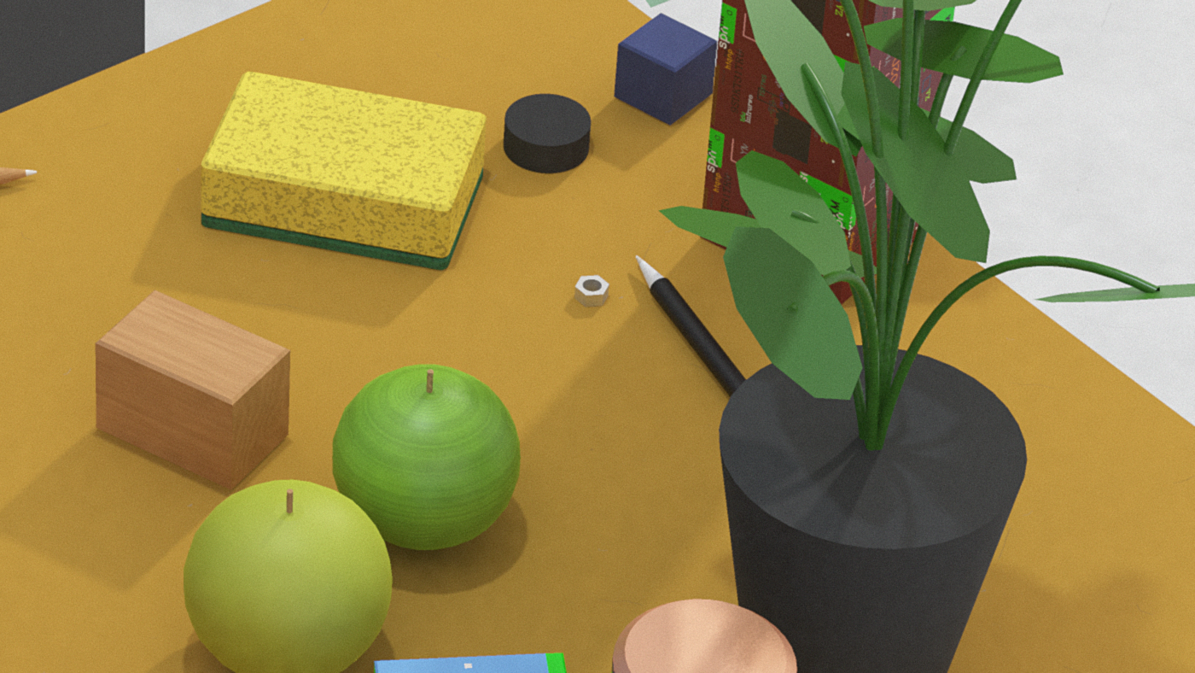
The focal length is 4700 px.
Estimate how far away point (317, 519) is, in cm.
179.3
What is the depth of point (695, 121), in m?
2.122
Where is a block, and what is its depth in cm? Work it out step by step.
Pixel: (192, 389)
Edges: (96, 344), (287, 432)
Size in pixels = sqrt((287 - 96)**2 + (432 - 344)**2) = 210 px
True size ~ 8.8 cm
Depth = focal length * true size / size in pixels = 4700 * 8.8 / 210 = 197.0 cm
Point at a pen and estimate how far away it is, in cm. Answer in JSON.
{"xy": [692, 330], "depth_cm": 199.4}
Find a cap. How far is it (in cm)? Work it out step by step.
Pixel: (546, 133)
Edges: (503, 131), (589, 136)
Size in pixels = sqrt((589 - 503)**2 + (136 - 131)**2) = 86 px
True size ~ 3.8 cm
Depth = focal length * true size / size in pixels = 4700 * 3.8 / 86 = 207.7 cm
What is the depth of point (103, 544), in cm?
188.3
